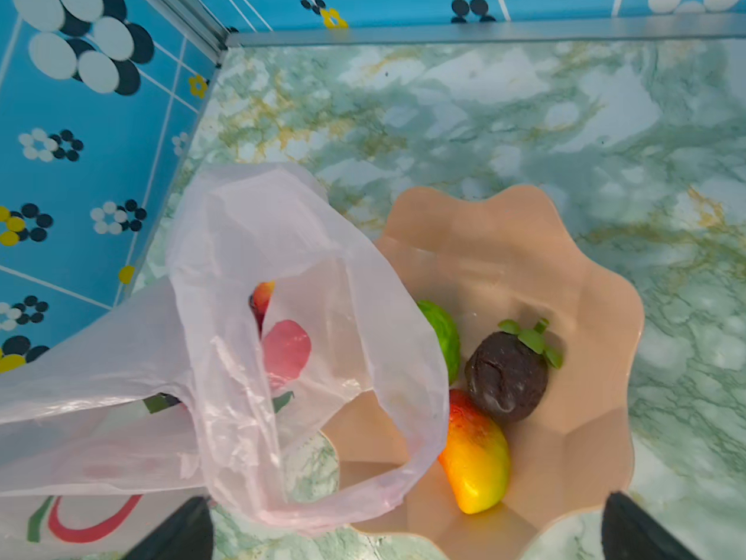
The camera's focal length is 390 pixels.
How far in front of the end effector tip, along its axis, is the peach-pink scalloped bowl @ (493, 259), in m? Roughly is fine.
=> 0.23
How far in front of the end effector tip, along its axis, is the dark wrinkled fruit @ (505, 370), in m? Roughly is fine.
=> 0.16
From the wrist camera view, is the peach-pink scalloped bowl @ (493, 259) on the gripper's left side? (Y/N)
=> N.
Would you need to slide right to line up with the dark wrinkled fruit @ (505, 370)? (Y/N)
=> Y.
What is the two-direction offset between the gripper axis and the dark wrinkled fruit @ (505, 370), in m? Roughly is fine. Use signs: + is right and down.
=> 0.07, 0.08
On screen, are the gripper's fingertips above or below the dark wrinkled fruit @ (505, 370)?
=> Below.
